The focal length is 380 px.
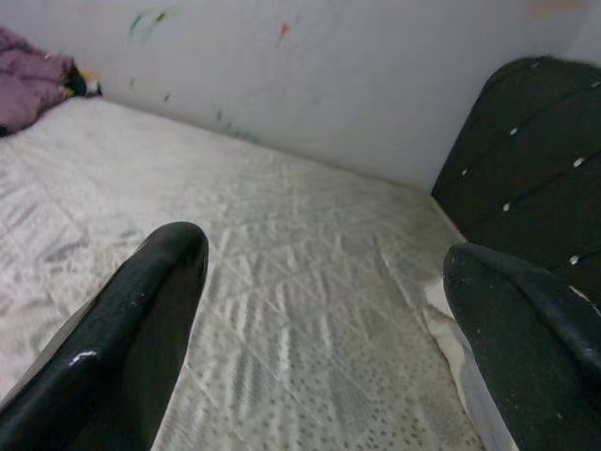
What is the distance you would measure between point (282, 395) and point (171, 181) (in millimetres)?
619

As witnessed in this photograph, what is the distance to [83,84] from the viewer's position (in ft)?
4.009

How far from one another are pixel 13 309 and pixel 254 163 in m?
0.793

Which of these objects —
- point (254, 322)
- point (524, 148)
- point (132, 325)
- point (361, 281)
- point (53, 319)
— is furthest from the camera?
point (524, 148)

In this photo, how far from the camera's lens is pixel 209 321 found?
59.6 centimetres

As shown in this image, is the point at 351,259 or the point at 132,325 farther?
the point at 351,259

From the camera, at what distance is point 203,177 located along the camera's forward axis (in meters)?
1.018

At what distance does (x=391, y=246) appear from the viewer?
3.299 ft

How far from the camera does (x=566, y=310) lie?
0.219ft

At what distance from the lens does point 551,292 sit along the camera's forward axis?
7.1cm

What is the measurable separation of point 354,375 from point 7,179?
2.497ft

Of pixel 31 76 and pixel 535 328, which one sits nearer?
pixel 535 328

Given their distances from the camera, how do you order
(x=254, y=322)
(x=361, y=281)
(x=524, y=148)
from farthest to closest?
(x=524, y=148) > (x=361, y=281) > (x=254, y=322)

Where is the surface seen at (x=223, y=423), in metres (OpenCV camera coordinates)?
(-0.098, 0.243, 0.465)

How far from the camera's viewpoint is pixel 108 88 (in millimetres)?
1293

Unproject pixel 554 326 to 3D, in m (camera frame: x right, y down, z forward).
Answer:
(0.043, 0.017, 0.065)

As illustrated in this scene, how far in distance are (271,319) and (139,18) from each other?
1.091 metres

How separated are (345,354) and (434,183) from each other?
39.59 inches

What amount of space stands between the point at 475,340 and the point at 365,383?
0.548m

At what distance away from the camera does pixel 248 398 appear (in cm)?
50.3

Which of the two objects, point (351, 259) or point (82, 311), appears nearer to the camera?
point (82, 311)

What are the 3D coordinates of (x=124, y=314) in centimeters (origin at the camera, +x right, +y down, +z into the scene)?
(-3.0, 1.5, 6.4)

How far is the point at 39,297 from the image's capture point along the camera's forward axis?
0.542 meters
